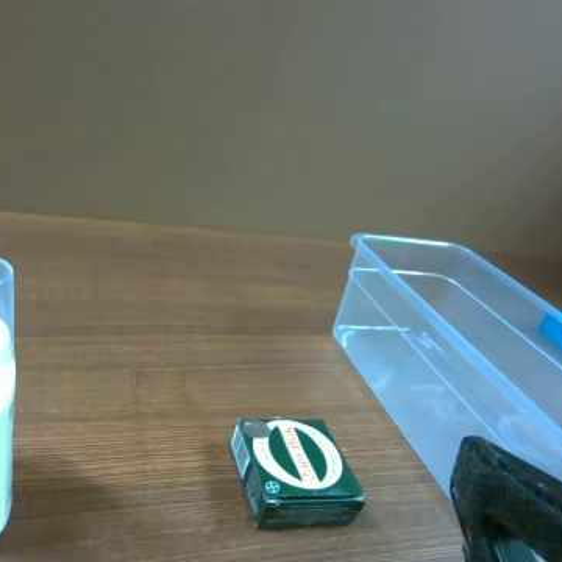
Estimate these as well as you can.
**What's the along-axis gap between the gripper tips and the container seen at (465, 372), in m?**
About 0.196 m.

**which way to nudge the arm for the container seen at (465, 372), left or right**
Right.

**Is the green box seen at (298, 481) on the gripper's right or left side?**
Right.

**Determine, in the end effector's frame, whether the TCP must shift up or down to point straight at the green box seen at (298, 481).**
Down.

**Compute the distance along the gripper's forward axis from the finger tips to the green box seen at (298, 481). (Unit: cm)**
About 13.8 cm.

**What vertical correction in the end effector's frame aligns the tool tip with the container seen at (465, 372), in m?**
0.123 m down.

